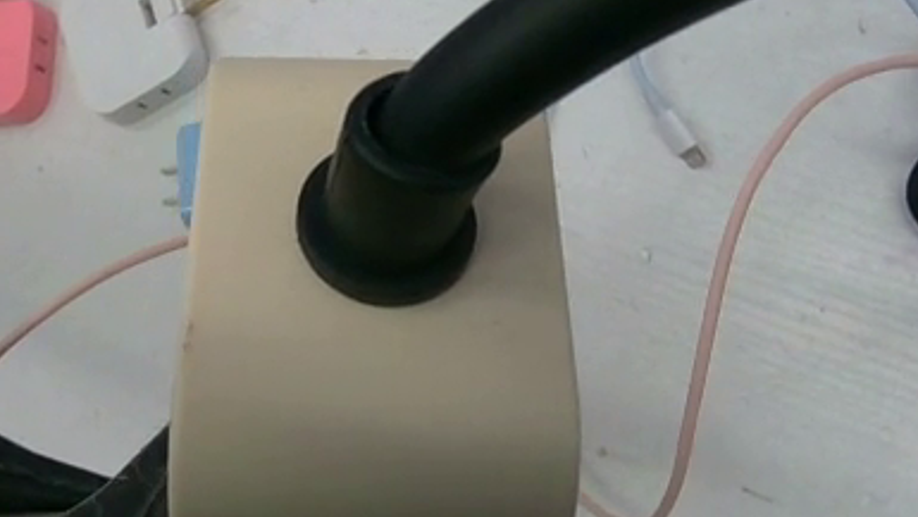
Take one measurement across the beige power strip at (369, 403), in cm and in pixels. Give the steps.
Real size ≈ 3.4 cm
Endpoints: (175, 403), (575, 403)
Size in the image = 575 - 175 = 400 px
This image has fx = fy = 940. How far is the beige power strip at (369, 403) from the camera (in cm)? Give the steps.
Distance = focal length * real size / size in the image = 940 * 3.4 / 400 = 8.0 cm
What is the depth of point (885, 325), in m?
0.278
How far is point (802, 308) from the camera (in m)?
0.288
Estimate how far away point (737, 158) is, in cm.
29.9
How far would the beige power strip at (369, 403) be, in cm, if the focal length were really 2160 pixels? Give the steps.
Distance = focal length * real size / size in the image = 2160 * 3.4 / 400 = 18.4 cm
